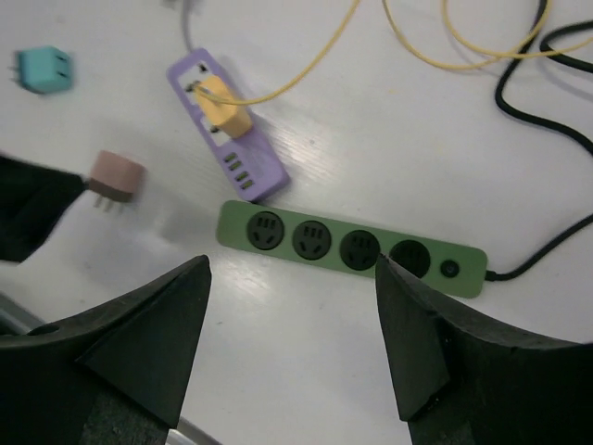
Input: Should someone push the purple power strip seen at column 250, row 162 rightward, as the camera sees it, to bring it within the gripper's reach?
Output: Yes.
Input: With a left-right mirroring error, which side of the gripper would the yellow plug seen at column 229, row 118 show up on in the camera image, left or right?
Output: Right.
